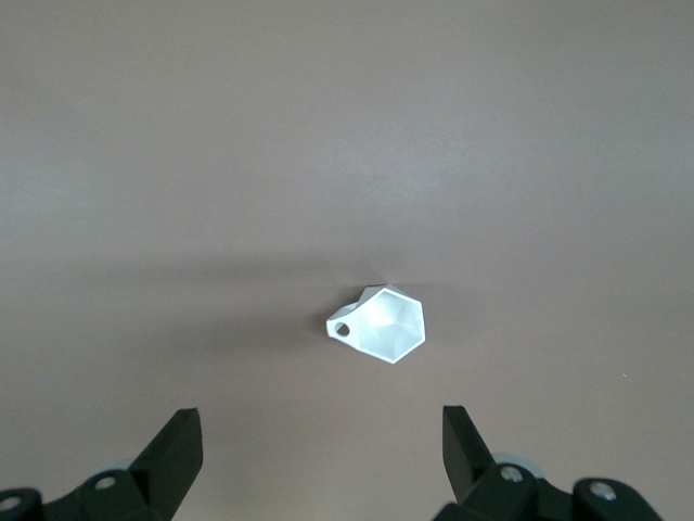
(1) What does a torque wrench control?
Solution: How tightly a fastener is turned.
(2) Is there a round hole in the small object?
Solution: Yes, near one end.
(3) whether the spot at column 318, row 131 is farther from the viewer than the spot at column 484, row 462
Solution: yes
(4) What's the z-distance of the spot at column 378, row 323 from the camera? No need to be exact.
Solution: The spot at column 378, row 323 has a depth from the camera of 21 in.
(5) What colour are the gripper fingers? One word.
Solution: Black
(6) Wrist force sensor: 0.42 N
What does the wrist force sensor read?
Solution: The wrist force sensor reads 0.42 N.
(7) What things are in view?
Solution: A small white faceted object with a hole, a plain greyish surface, and two gripper fingers.
